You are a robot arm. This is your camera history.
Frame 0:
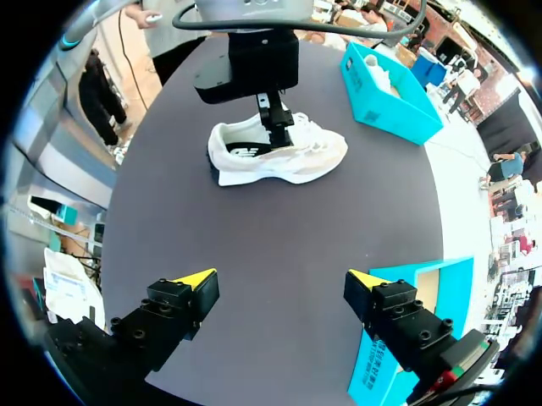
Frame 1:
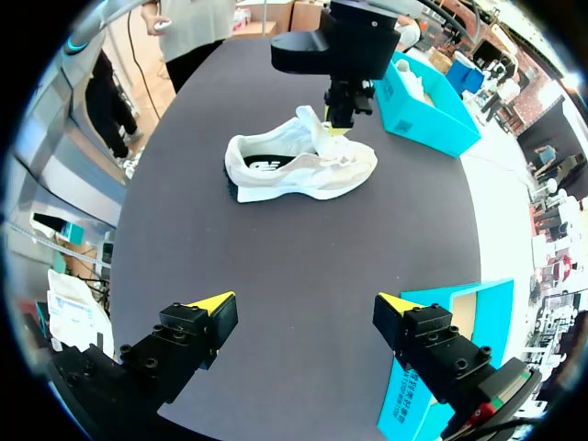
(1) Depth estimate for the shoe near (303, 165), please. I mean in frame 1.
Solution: 0.280 m
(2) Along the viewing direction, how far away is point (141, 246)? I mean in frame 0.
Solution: 0.288 m
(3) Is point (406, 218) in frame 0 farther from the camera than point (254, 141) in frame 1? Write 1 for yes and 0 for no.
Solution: 1
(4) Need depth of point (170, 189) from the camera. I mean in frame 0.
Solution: 0.330 m
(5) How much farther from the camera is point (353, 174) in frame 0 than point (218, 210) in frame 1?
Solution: 0.061 m
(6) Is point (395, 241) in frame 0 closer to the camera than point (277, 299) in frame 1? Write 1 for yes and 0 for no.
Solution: 0
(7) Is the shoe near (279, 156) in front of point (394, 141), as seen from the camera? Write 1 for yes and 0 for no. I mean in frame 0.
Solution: 1
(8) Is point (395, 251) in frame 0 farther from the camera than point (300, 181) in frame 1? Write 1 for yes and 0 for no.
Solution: 1
